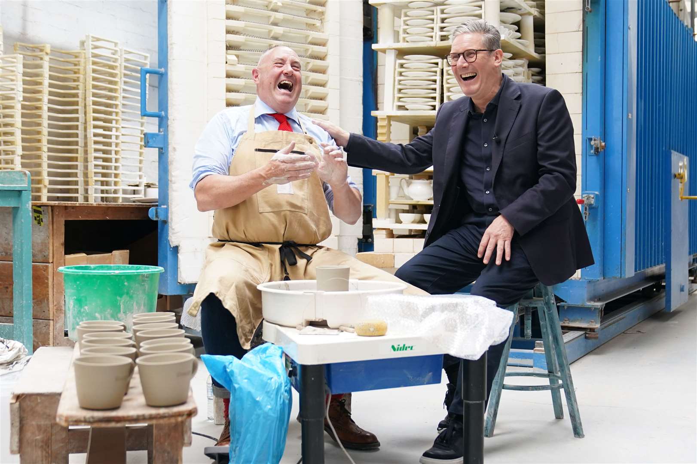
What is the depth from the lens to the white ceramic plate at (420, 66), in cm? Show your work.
Opposite edges: (400, 66), (439, 65)
Real span parallel to the image plane ≈ 29.5 cm
Apparent span = √((439 − 400)² + (66 − 65)²) = 39 px
Focal length ≈ 690 px
Distance = focal length × real span ÷ apparent span = 690 × 29.5 ÷ 39 = 521.9 cm
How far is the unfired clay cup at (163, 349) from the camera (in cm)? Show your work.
Opposite edges: (139, 350), (194, 348)
Real span parallel to the image plane ≈ 14.8 cm
Apparent span = √((194 − 139)² + (350 − 348)²) = 55 px
Distance = focal length × real span ÷ apparent span = 690 × 14.8 ÷ 55 = 185.7 cm
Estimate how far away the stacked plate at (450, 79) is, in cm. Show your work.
Opposite edges: (443, 60), (460, 97)
Real span parallel to the image plane ≈ 30.1 cm
Apparent span = √((460 − 443)² + (97 − 60)²) = 41 px
Distance = focal length × real span ÷ apparent span = 690 × 30.1 ÷ 41 = 506.6 cm
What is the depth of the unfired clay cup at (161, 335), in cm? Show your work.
Opposite edges: (135, 341), (183, 330)
Real span parallel to the image plane ≈ 14.5 cm
Apparent span = √((183 − 135)² + (341 − 330)²) = 49 px
Distance = focal length × real span ÷ apparent span = 690 × 14.5 ÷ 49 = 204.2 cm
